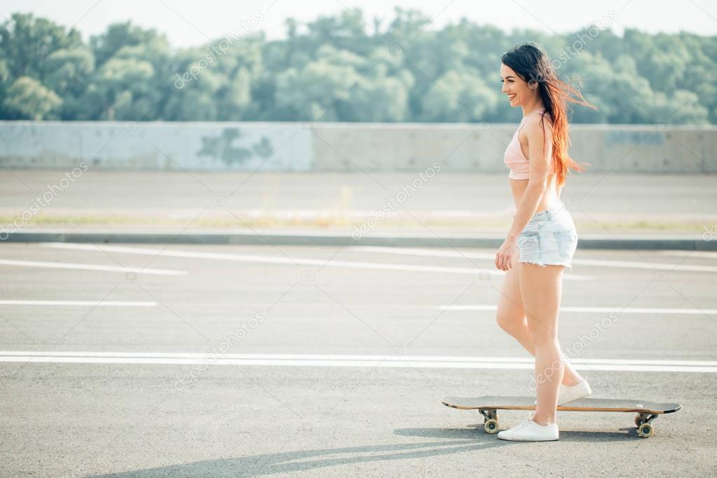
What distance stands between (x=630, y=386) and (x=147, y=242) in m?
9.18

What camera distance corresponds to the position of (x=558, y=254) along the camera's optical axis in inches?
171

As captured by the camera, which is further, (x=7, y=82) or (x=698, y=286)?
(x=7, y=82)

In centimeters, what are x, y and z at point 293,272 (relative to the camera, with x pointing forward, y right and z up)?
(1040, -77, -40)

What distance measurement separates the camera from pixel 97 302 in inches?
328

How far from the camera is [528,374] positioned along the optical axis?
5879mm

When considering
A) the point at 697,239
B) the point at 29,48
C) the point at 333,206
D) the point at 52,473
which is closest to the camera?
the point at 52,473

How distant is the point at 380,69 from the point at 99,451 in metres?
55.1

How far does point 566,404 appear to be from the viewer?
188 inches

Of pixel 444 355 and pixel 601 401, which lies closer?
pixel 601 401

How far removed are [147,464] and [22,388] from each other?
163 cm

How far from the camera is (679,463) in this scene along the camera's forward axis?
4211 millimetres

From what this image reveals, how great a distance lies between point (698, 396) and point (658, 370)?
621 mm

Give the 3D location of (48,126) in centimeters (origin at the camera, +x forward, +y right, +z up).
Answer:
(2392, -841, 305)

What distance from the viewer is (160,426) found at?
4723 mm

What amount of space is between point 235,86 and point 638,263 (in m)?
42.4

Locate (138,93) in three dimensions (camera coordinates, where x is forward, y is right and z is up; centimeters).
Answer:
(4409, -1101, 728)

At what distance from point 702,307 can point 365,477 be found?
216 inches

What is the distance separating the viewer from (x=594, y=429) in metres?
4.77

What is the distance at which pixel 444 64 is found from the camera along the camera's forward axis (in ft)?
192

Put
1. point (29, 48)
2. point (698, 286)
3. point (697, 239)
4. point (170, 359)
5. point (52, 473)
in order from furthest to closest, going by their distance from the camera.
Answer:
point (29, 48), point (697, 239), point (698, 286), point (170, 359), point (52, 473)

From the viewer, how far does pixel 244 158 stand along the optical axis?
24266 mm

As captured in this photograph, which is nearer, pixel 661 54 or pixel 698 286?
pixel 698 286
